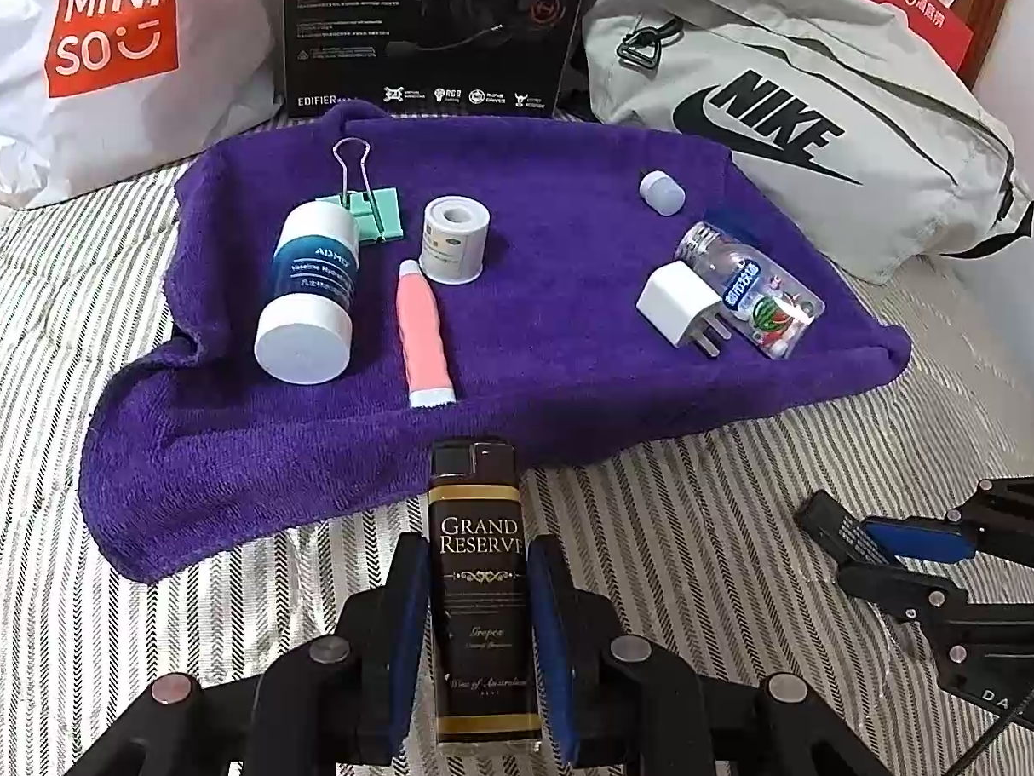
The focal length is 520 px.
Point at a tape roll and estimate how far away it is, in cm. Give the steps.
Position in the image: (453, 219)
Endpoints: (423, 236), (484, 243)
Size in the image = sqrt((484 - 423)^2 + (243 - 236)^2) = 61 px
Actual size: about 2.7 cm
Depth = focal length * actual size / size in the image = 520 * 2.7 / 61 = 23.0 cm
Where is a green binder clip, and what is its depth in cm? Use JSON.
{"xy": [373, 208], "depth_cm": 23.7}
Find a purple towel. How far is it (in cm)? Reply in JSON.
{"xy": [203, 454], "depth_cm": 13.5}
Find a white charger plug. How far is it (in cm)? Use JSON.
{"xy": [676, 300], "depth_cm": 21.6}
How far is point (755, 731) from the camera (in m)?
0.062
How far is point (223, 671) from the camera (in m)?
0.136
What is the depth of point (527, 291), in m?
0.239
